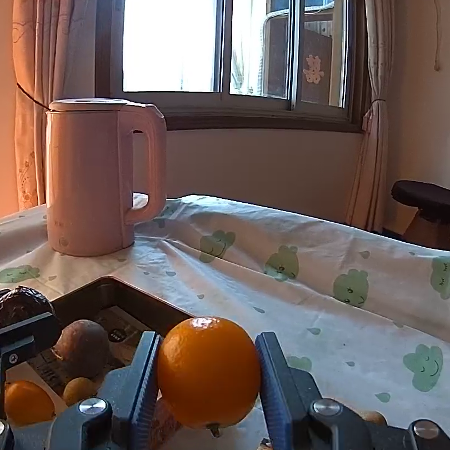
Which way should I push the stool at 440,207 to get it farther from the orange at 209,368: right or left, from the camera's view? Right
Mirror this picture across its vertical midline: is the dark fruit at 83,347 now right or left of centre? Right
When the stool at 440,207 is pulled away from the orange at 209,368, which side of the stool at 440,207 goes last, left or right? Left
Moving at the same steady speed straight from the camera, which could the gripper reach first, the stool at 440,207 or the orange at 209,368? The orange
